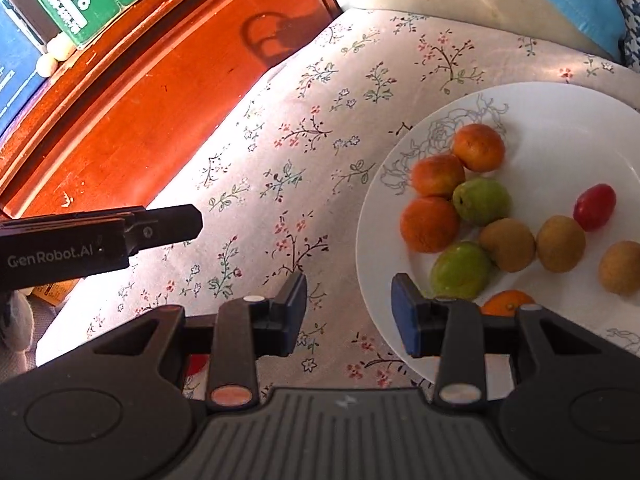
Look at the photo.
The physical width of the round orange near column 430, row 222 comes out to 1.3 in.
Along the camera's viewing axis, the white plate is 8.5 in out.
